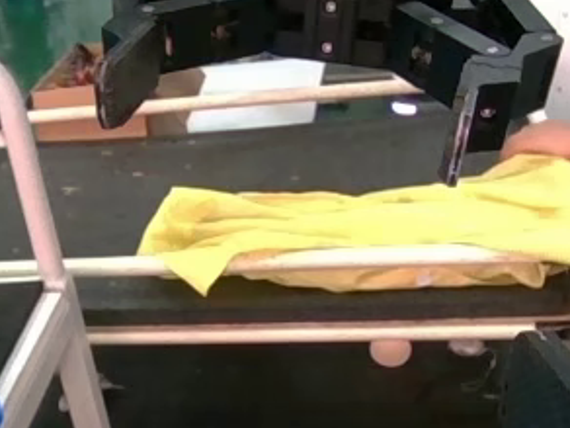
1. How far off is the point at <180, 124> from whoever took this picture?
72 in.
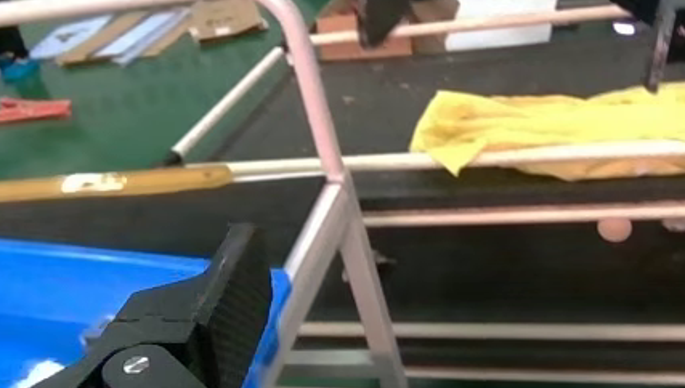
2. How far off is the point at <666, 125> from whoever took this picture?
41 in.
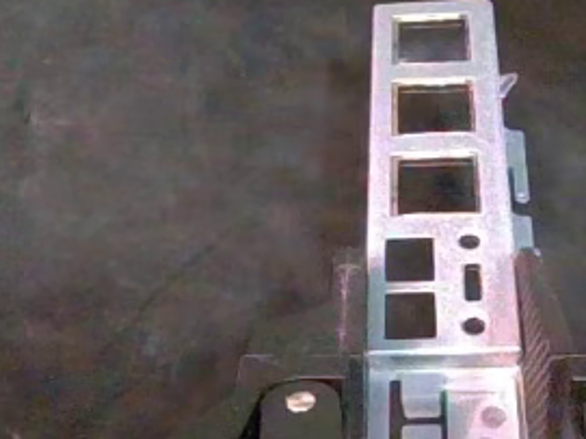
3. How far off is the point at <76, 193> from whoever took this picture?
8 in.
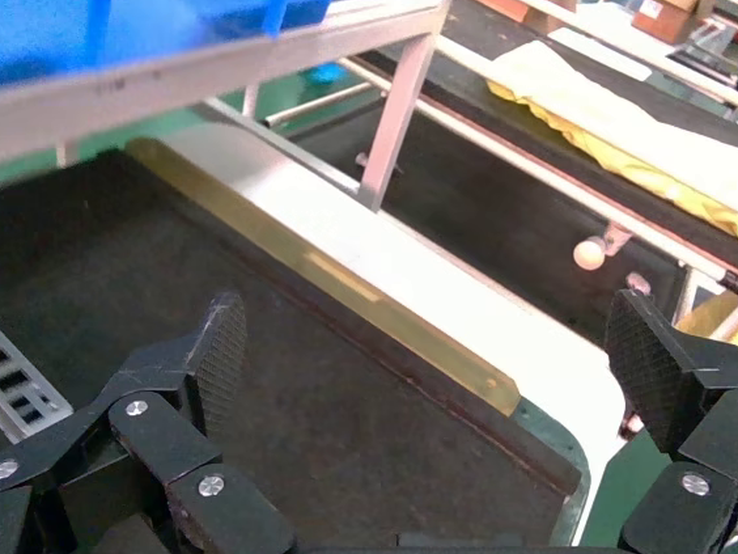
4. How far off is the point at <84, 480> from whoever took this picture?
4 in.
